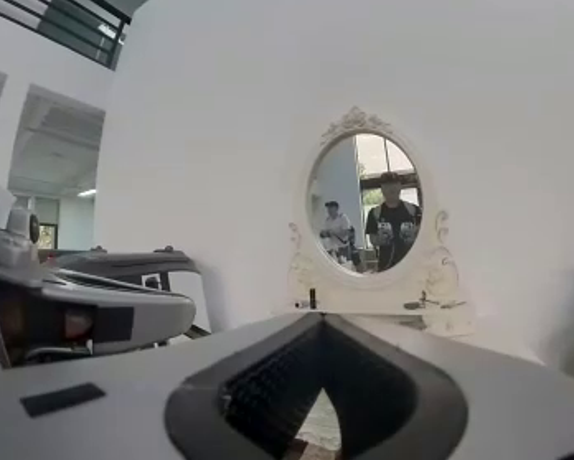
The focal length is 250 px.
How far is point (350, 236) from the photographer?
95.2 cm

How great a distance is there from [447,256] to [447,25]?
0.985 m

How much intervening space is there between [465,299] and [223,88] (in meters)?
1.506

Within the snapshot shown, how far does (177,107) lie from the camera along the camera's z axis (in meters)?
1.422

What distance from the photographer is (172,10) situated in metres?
1.617

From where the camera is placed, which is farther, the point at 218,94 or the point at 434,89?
the point at 218,94

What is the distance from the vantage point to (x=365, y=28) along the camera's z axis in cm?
87.9

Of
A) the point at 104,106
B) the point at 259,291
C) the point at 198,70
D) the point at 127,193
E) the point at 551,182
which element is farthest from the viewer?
the point at 104,106

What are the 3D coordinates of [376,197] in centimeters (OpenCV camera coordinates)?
(34.1, -12.2, 90.2)

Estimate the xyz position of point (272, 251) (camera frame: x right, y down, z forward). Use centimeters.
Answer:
(-6.1, 9.3, 108.9)

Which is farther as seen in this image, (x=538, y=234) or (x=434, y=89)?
(x=434, y=89)

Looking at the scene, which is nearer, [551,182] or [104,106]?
[551,182]

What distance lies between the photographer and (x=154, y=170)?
1503 mm

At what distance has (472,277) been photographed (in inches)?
28.93

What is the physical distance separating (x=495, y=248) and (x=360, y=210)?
0.519m

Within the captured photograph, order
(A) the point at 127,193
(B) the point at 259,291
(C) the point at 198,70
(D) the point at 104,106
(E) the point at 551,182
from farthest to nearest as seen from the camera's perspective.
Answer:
1. (D) the point at 104,106
2. (A) the point at 127,193
3. (C) the point at 198,70
4. (B) the point at 259,291
5. (E) the point at 551,182

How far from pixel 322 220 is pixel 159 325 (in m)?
0.888

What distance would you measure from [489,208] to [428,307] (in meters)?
0.410

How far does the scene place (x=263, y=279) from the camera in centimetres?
111.4

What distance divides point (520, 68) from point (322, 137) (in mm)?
888

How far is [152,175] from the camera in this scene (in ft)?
4.949

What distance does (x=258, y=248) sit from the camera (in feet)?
3.682

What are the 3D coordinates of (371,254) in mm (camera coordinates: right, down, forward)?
(319, 99, 912)
